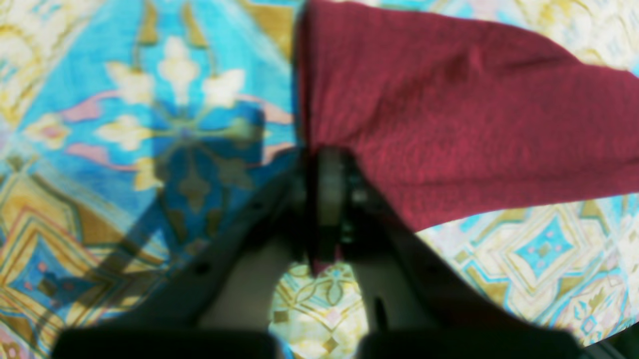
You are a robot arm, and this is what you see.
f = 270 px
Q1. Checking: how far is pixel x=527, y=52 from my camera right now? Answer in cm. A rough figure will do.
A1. 11 centimetres

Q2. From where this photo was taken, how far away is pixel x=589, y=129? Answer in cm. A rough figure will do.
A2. 12 centimetres

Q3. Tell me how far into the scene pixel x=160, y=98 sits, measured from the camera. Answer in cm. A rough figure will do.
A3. 8 centimetres

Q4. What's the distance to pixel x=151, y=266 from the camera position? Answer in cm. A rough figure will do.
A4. 10 centimetres

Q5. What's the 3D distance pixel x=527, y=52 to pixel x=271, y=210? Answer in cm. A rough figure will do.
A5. 12 centimetres

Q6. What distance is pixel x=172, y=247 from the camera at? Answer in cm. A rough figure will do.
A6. 10 centimetres

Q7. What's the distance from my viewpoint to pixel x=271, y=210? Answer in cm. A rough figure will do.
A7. 8 centimetres

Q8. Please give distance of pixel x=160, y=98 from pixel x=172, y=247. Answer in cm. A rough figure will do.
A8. 5 centimetres

